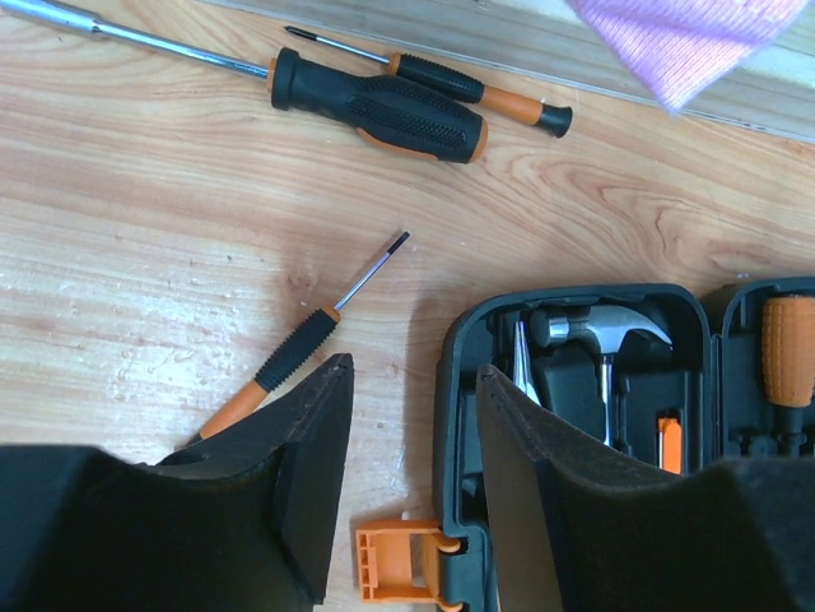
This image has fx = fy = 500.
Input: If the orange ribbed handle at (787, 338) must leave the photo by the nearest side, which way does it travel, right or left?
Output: right
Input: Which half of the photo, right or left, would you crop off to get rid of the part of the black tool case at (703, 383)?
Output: right
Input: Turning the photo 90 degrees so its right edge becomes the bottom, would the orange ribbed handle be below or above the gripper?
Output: below
